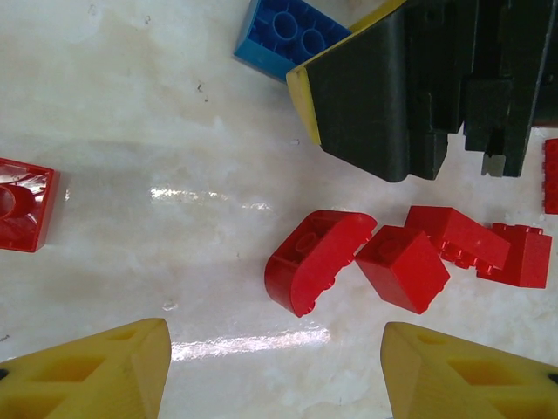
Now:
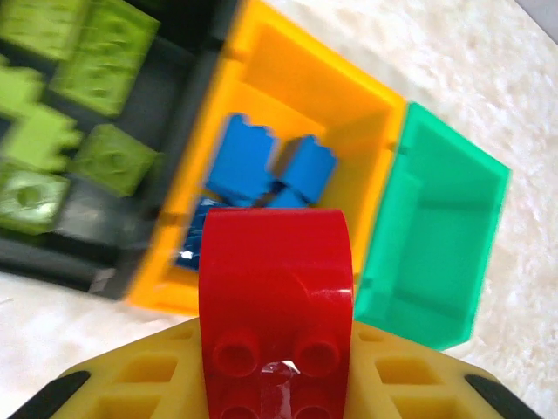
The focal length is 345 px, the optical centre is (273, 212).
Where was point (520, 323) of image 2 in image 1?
out of view
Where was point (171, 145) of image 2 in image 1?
out of view
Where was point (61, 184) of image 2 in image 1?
out of view
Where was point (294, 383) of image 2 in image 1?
moved
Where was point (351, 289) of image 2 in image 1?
moved
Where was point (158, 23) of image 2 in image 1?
out of view
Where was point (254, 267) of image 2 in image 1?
moved
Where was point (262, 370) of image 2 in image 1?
moved
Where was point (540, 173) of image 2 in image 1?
out of view
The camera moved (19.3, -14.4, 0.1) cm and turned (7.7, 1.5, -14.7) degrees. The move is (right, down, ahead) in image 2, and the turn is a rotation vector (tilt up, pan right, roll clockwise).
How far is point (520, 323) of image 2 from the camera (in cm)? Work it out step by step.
Same point in image 1: out of view, so can't triangulate
Depth by eye: about 42.1 cm
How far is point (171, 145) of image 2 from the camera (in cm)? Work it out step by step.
Same point in image 1: out of view, so can't triangulate
Depth by eye: about 16.2 cm
